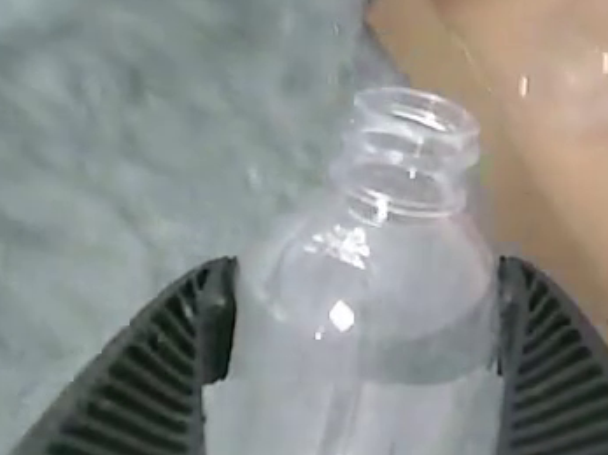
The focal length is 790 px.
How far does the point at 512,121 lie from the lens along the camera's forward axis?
206 millimetres

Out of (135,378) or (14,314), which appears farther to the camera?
(14,314)

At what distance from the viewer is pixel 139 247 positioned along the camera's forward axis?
0.778ft

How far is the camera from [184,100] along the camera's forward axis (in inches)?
9.58

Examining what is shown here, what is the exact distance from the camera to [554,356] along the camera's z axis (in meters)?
0.109

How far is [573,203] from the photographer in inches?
10.25

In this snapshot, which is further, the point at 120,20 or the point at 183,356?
the point at 120,20

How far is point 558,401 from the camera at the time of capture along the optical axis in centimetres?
9.9

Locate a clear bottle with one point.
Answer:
[356,403]

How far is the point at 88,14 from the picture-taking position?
0.242 metres

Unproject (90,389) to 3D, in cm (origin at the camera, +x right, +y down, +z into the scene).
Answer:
(-2.6, 1.9, 10.2)

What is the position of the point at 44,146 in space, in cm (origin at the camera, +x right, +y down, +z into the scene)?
(-7.4, -2.4, 23.7)

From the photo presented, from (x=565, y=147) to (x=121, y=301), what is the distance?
15.1cm

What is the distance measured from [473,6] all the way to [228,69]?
8.7cm

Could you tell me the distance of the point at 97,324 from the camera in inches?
9.20

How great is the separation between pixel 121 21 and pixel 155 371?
163 millimetres

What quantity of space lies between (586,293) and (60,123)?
0.160m

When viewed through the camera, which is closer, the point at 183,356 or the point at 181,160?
the point at 183,356
